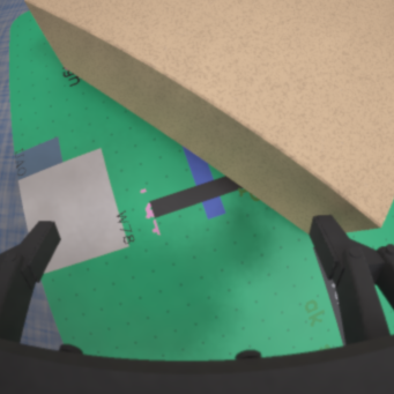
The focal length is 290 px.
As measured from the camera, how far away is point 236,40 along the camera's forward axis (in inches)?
4.12

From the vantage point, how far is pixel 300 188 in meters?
0.115

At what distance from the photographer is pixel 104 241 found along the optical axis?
15.7 cm

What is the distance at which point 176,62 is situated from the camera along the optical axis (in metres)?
0.102

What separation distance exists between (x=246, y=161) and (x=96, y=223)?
0.090 m

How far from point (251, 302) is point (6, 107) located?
0.206m

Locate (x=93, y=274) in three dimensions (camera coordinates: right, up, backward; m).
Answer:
(-0.058, -0.043, -0.154)

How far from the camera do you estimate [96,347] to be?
0.480 feet

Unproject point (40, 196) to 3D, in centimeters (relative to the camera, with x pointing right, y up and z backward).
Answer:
(-9.5, 0.1, -16.0)

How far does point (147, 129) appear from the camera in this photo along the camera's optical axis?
16.9 cm

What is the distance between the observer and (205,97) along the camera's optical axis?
0.327ft

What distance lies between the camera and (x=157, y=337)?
0.149m

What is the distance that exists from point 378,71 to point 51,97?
19.0cm

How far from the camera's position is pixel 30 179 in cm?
16.2

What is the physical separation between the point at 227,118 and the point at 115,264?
0.331 ft

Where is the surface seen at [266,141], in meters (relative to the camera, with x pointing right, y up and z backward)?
(0.024, 0.019, -0.099)
